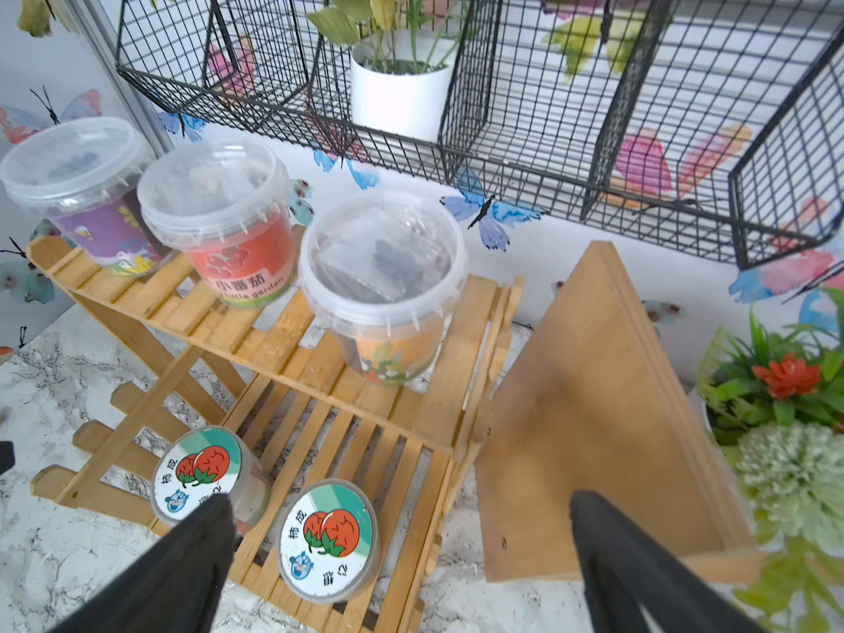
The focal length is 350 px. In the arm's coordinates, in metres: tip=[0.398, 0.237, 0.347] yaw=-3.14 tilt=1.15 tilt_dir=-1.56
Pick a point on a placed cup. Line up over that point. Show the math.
Placed cup: at (213, 192)
Going straight down, the gripper lands at: (397, 595)
Error right in the image: about -0.088 m
Error up in the image: about 0.127 m
Image right, in the arm's axes = (cos(yaw), sin(yaw)) = (cos(-3.14), sin(-3.14)) = (-1.000, -0.002)
Image up, in the arm's axes = (-sin(yaw), cos(yaw)) = (0.002, -1.000)
Move = error right * image right + error up * image up = -0.088 * (-1.000, -0.002) + 0.127 * (0.002, -1.000) = (0.088, -0.127) m
Goal = tip + move = (0.398, 0.237) + (0.088, -0.127) = (0.486, 0.110) m
Distance to move = sqrt(0.088^2 + (-0.127)^2) = 0.155 m
Lined up already (within 0.02 m)? 0.155 >= 0.02, so no
